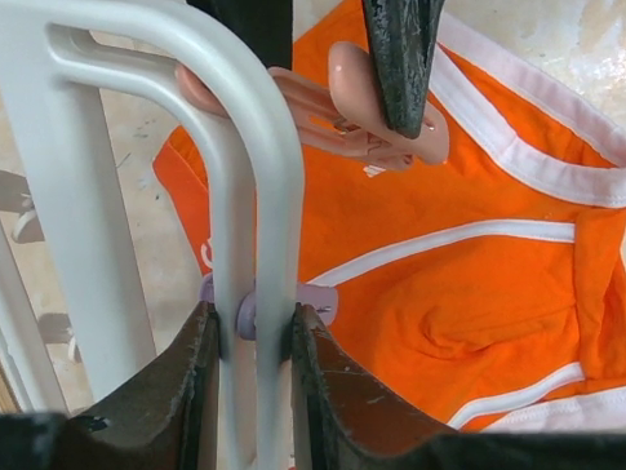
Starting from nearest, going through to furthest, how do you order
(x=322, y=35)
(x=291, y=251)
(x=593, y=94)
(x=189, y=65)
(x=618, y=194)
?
1. (x=189, y=65)
2. (x=291, y=251)
3. (x=618, y=194)
4. (x=593, y=94)
5. (x=322, y=35)

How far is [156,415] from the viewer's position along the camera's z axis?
7.6 cm

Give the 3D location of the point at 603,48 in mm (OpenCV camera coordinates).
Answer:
(144, -93, 294)

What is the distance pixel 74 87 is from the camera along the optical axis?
118mm

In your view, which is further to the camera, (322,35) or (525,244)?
(322,35)

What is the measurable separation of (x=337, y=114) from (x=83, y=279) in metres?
0.086

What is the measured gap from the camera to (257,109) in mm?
101

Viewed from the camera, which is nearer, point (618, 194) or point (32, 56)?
point (32, 56)

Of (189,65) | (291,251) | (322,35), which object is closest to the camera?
(189,65)

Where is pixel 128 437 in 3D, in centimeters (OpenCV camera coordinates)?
(-2.2, 2.4, 6.5)

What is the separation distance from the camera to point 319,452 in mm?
93

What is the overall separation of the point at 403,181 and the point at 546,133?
0.074 metres

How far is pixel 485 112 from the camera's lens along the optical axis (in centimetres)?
30.4

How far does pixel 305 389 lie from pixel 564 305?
0.664ft

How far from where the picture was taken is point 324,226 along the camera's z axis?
0.318 metres

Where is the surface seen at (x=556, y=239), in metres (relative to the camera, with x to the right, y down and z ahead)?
(0.113, 0.002, 0.272)

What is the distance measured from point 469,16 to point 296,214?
24.5cm

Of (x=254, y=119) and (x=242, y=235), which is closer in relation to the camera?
(x=254, y=119)

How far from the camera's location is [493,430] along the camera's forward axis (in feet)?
0.923

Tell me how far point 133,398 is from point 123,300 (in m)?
0.083

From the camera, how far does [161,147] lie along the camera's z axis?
0.353m

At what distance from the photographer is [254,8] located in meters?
0.121

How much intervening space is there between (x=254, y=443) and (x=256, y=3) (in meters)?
0.130
